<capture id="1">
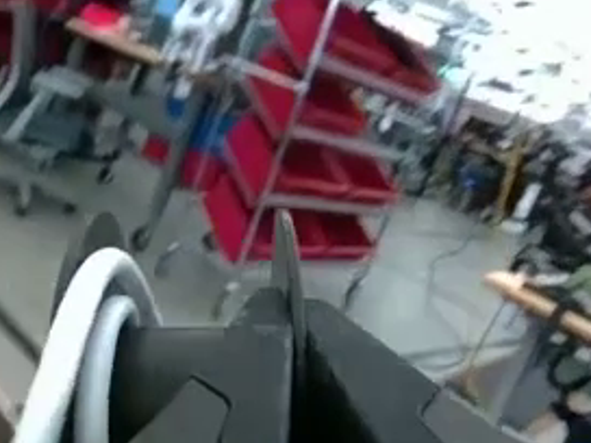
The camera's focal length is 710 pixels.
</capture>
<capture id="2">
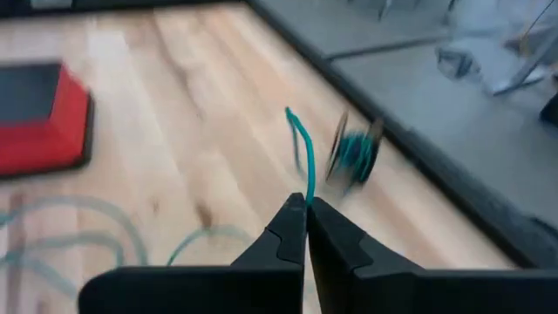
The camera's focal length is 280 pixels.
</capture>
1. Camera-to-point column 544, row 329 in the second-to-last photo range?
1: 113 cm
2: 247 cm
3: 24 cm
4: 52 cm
2
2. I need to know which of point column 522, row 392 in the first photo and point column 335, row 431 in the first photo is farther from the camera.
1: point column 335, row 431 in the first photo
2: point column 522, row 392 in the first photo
2
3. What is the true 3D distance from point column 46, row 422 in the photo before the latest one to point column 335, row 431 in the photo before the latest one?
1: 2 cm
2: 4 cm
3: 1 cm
2
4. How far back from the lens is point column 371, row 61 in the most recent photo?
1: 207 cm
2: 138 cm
1
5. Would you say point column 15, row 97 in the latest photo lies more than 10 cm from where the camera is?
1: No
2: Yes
2
